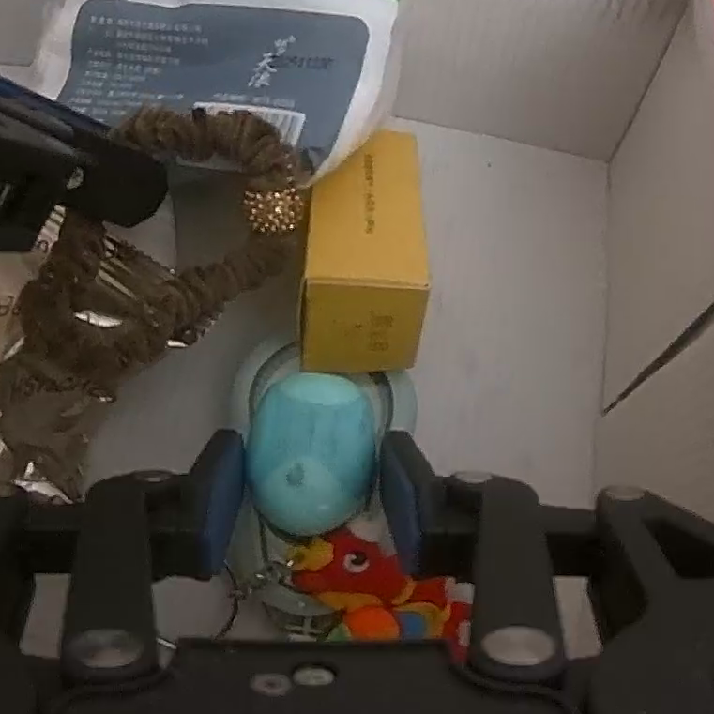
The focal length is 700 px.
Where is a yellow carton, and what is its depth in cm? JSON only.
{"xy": [364, 301], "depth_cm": 16.7}
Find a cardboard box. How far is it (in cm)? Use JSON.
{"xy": [588, 102], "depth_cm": 22.2}
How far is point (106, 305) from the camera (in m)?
0.161
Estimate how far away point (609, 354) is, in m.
0.204
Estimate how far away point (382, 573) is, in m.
0.152
